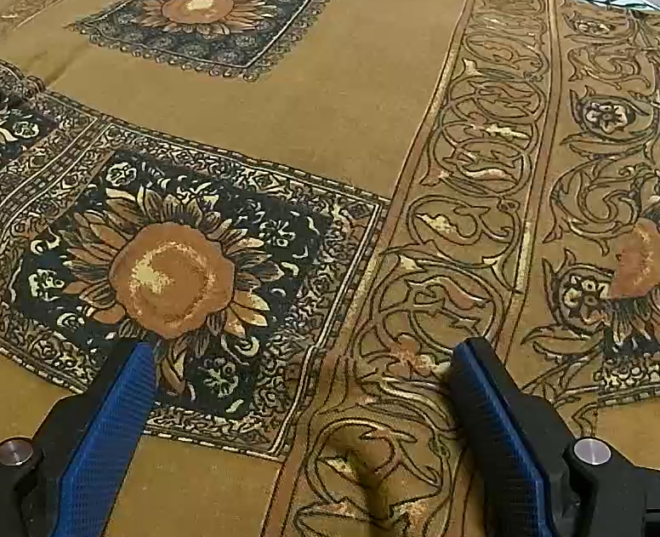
I need the actual distance from the brown cloth at (349, 111) to pixel (57, 518), not the on-screen one.
(A) 0.067 m
(B) 0.318 m
(C) 0.146 m
Answer: C
I need the actual distance from pixel (329, 276) to pixel (187, 33), not the on-screen one.
(A) 0.075 m
(B) 0.135 m
Answer: B
I need the actual distance from pixel (145, 143) to pixel (206, 437), not the on-screen one.
(A) 0.210 m
(B) 0.097 m
Answer: B
I need the actual distance from pixel (121, 292) to pixel (230, 13), not the on-screen one.
(A) 0.067 m
(B) 0.144 m
Answer: B
Say the depth of pixel (121, 292).
(A) 0.128 m
(B) 0.078 m
Answer: A
